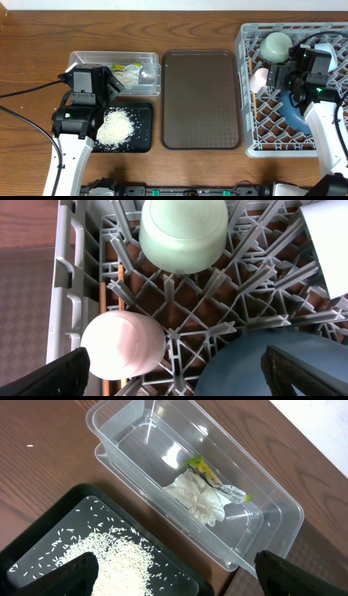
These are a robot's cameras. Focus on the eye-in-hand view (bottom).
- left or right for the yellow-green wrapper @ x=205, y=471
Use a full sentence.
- In this image, the yellow-green wrapper @ x=205, y=471 sits on the gripper's right.
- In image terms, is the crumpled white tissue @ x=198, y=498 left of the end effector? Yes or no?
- no
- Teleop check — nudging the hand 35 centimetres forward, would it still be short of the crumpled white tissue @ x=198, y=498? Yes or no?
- no
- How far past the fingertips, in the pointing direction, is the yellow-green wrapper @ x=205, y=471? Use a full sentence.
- Projected onto the approach axis, the distance from the fingertips to the yellow-green wrapper @ x=205, y=471 comes to 23.5 centimetres.
